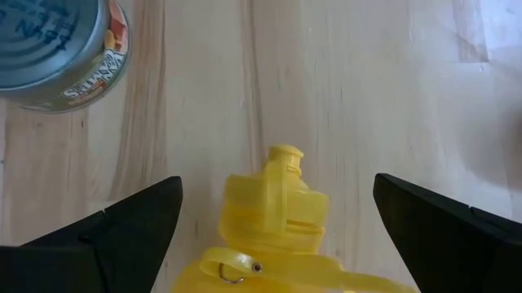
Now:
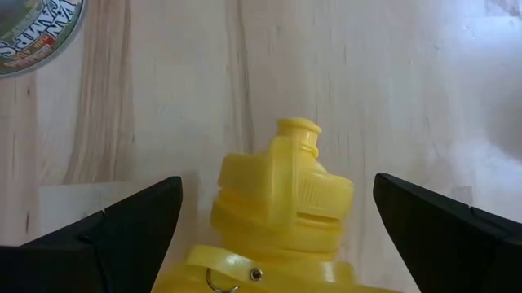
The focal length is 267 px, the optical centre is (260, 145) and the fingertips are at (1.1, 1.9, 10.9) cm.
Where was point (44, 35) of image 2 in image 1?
[100, 80]
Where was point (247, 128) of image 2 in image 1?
[259, 150]
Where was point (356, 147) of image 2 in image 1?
[351, 166]
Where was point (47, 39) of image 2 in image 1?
[101, 83]
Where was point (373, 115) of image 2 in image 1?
[365, 141]
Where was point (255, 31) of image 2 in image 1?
[267, 72]
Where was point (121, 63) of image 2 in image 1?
[157, 100]
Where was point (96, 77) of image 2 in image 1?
[136, 111]
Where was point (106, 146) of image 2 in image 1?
[143, 167]
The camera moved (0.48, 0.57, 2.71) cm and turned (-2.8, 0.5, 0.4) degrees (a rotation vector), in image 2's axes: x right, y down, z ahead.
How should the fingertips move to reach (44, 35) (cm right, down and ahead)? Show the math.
Same point in image 1: (100, 80)
Lens distortion: small
With the camera's turn undone = (100, 80) rotated by (2.8, -0.5, -0.4) degrees = (94, 67)
Parallax in x = 94 - 44 = 50 px
Pixels from centre = 94 - 260 = -166 px
Depth = (focal length * move right - pixels from centre * move ahead) / parallax = (267 * 0.48 - (-166) * 2.71) / 50 = (128.16 - (-449.86)) / 50 = 578.02 / 50 = 11.6 cm
Right of the camera ~ -9.5 cm
Down from the camera ~ -4.9 cm
From the fingertips = (right, down, depth) - fingertips = (-9.5, -4.9, 11.6) - (1.1, 1.9, 10.9) = (-10.6, -6.8, 0.7) cm
Would the fingertips close on that exact spot? no
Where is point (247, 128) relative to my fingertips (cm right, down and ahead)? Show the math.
Same point in image 1: (259, 150)
Lens distortion: small
With the camera's turn undone = (259, 150) rotated by (2.8, -0.5, -0.4) degrees = (257, 137)
Parallax in x = 257 - 247 = 10 px
Pixels from centre = 257 - 260 = -3 px
Depth = (focal length * move right - pixels from centre * move ahead) / parallax = (267 * 0.48 - (-3) * 2.71) / 10 = (128.16 - (-8.13)) / 10 = 136.29 / 10 = 13.6 cm
Right of the camera = (x - centre x) * depth / focal length = (247 - 260) * 13.6 / 267 = -0.7 cm
Down from the camera = (y - centre y) * depth / focal length = (128 - 145) * 13.6 / 267 = -0.9 cm
From the fingertips = (right, down, depth) - fingertips = (-0.7, -0.9, 13.6) - (1.1, 1.9, 10.9) = (-1.8, -2.8, 2.7) cm
Would the fingertips close on that exact spot? no
